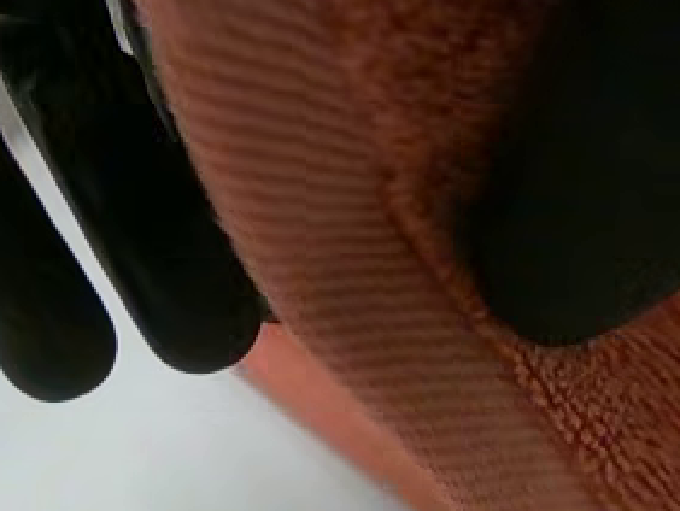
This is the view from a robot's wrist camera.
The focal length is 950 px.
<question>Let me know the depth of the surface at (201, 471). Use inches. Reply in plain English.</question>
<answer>The surface at (201, 471) is at a depth of 11.8 inches.</answer>
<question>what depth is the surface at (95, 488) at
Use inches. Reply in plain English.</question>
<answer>Seen from the camera, the surface at (95, 488) lies at a depth of 12.9 inches.</answer>
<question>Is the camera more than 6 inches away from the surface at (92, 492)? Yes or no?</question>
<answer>Yes</answer>
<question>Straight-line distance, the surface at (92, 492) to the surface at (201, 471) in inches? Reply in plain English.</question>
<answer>The segment joining the surface at (92, 492) and the surface at (201, 471) has a length of 2.0 inches.</answer>
